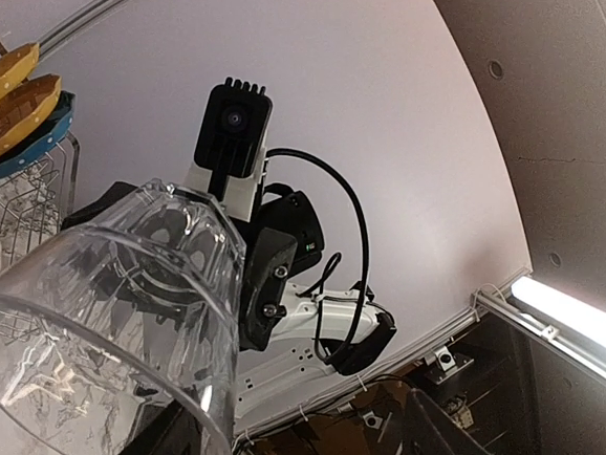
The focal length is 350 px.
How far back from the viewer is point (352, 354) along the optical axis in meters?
0.463

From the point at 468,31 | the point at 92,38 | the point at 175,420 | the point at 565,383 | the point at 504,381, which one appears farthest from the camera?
the point at 504,381

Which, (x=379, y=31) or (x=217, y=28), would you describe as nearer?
(x=217, y=28)

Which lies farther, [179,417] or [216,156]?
[216,156]

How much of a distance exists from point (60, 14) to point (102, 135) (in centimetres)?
27.8

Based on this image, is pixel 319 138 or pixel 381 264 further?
pixel 381 264

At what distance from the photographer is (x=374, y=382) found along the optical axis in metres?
0.798

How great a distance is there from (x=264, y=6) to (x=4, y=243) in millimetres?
636

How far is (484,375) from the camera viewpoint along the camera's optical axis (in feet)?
2.283

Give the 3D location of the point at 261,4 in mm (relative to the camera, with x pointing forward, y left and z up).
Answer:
(617, 82, 451)

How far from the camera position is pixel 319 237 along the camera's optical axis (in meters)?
0.284

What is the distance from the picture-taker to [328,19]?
2.102 ft

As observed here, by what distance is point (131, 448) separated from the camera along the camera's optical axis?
6.1cm

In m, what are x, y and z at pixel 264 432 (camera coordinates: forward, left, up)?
(0.758, 0.091, -0.497)

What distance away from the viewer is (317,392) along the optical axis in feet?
2.540

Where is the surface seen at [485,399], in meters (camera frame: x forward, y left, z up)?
(2.677, -1.675, -1.570)

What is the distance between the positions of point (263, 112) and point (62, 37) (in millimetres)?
690

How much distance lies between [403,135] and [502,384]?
3025 mm

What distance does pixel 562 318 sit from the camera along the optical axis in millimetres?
529

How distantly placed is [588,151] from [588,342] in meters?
1.346

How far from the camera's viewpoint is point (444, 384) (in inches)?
28.59

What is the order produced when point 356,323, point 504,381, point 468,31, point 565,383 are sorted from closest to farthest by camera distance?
1. point 356,323
2. point 468,31
3. point 565,383
4. point 504,381

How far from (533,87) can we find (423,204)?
53.00 inches
